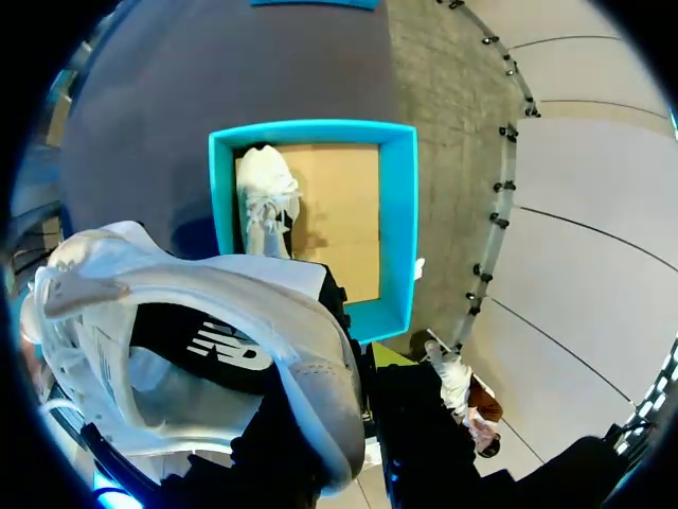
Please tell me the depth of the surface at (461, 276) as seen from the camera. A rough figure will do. about 171cm
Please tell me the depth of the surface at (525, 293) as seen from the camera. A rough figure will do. about 133cm
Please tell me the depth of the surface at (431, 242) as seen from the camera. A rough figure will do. about 149cm
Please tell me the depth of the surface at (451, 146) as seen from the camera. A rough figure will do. about 129cm
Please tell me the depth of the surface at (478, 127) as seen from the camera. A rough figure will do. about 130cm
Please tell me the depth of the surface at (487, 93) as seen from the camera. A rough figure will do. about 122cm
